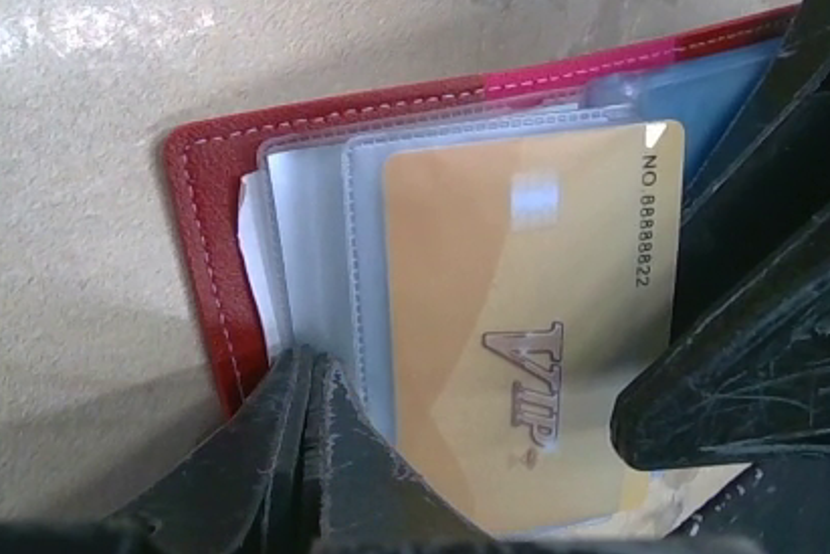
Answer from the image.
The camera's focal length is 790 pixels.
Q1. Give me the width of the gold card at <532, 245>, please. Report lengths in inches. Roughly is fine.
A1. About 2 inches

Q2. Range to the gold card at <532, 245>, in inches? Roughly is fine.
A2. About 6 inches

